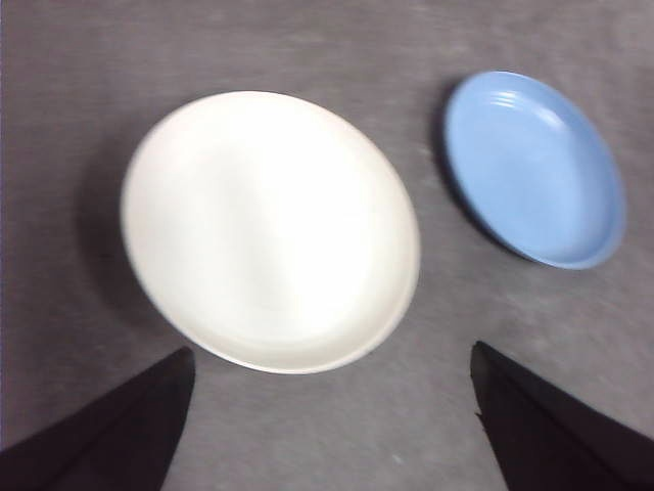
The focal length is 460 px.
Side to side, the width of the white plate at (271,235) is about 21 centimetres.
